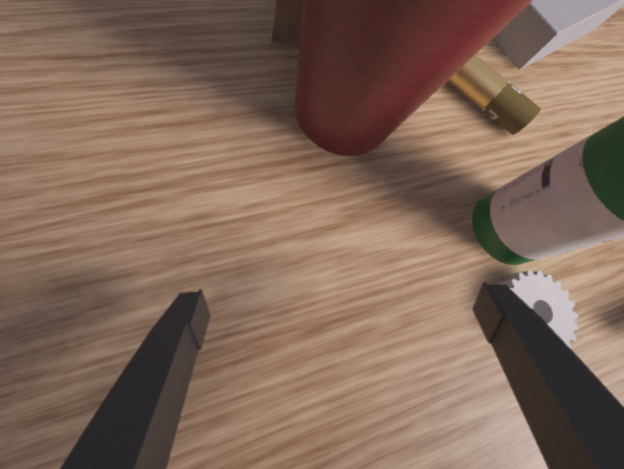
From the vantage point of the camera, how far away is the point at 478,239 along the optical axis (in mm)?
194

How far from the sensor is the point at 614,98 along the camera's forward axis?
0.856ft

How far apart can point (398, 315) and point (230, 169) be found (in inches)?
4.44

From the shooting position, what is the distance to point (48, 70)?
16.9cm

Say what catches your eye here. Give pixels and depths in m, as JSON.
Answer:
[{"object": "block", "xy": [564, 12], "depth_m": 0.225}, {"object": "bottle", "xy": [596, 189], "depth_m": 0.131}, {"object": "cup", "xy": [401, 25], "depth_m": 0.102}, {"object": "battery", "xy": [494, 95], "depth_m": 0.209}, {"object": "gear", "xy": [546, 300], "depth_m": 0.180}]

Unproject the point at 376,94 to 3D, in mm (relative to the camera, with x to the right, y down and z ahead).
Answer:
(26, -56, 135)

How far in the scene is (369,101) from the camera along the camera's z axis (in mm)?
140

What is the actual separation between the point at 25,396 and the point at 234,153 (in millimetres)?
133

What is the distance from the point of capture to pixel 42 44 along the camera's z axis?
0.173 m

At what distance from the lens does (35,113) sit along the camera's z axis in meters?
0.162

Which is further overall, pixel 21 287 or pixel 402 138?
pixel 402 138

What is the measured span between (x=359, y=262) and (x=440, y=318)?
1.99 inches

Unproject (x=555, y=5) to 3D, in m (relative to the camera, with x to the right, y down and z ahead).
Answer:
(0.162, -0.153, 0.225)

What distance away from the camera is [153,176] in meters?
0.165

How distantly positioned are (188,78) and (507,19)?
0.153 m

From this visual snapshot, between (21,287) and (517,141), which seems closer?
(21,287)

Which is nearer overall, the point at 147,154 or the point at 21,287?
the point at 21,287

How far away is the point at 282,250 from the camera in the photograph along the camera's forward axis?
0.169m
